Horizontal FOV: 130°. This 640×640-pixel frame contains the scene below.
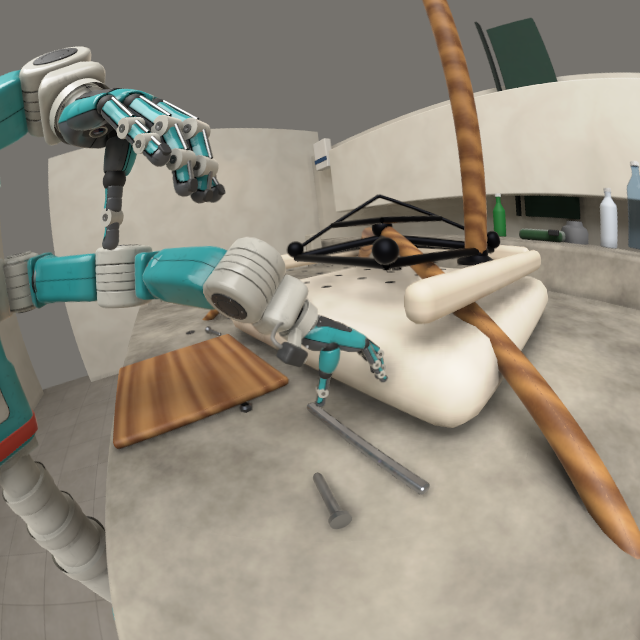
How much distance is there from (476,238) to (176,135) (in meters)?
0.589

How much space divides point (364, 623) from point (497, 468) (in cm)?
21.2

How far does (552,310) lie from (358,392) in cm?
68.7

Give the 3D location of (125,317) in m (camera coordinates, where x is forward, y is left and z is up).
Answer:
(2.310, 1.896, 0.024)

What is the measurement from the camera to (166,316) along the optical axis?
1117 mm

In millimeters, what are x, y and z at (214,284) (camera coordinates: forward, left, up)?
(211, 83, 28)

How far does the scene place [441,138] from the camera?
1.363 m

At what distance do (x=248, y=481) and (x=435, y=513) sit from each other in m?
0.204

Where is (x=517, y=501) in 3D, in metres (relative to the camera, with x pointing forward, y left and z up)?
(0.191, -0.196, -0.180)

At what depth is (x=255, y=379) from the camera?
481mm

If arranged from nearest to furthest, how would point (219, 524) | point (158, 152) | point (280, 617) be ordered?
point (158, 152) → point (280, 617) → point (219, 524)

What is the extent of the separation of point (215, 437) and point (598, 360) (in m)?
0.710

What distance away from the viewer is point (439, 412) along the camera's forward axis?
0.289 metres

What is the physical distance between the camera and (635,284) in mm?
518

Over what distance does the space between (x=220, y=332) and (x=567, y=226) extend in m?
1.479

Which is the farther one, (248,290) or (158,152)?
(248,290)

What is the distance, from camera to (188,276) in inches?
9.39

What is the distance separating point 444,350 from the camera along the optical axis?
1.008 ft

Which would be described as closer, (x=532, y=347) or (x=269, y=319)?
(x=269, y=319)

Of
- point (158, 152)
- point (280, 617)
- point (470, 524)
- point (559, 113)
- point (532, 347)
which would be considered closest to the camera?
point (158, 152)

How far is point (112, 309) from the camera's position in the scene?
2.221m

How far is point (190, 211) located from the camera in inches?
96.85

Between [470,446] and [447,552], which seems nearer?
[447,552]
